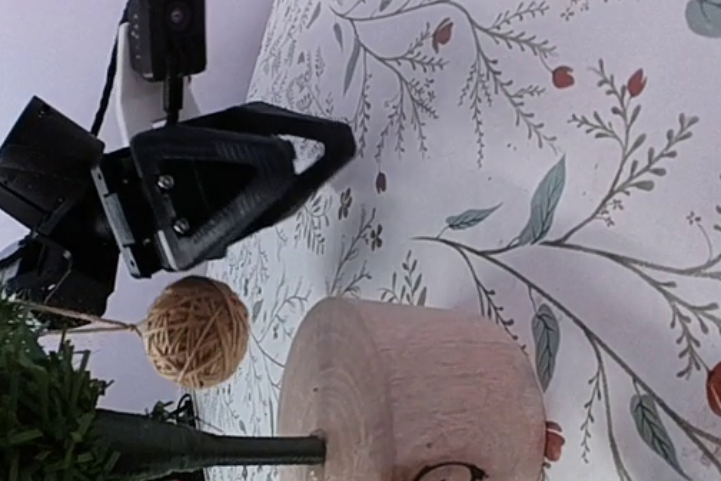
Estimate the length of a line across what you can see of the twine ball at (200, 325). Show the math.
Real size ~ 5.1 cm
Edges: (173, 380), (221, 284)
Size in pixels = sqrt((221 - 173)**2 + (380 - 284)**2) = 107 px
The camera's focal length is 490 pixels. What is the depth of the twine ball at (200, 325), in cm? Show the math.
Distance from the camera = focal length * real size / size in pixels = 490 * 5.1 / 107 = 23.4 cm
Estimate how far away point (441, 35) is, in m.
0.187
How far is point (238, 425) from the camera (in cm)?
42.3
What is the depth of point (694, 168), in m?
0.086
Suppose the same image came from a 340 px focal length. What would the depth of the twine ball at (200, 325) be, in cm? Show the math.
Distance from the camera = focal length * real size / size in pixels = 340 * 5.1 / 107 = 16.2 cm
